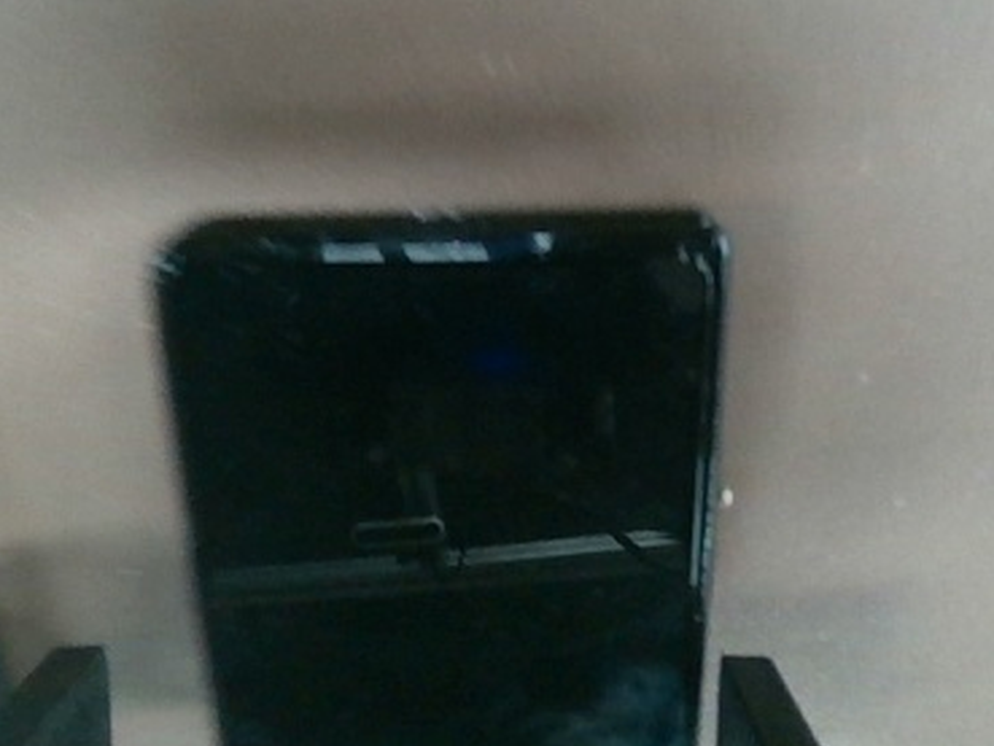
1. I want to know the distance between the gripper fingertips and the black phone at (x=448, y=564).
37 millimetres
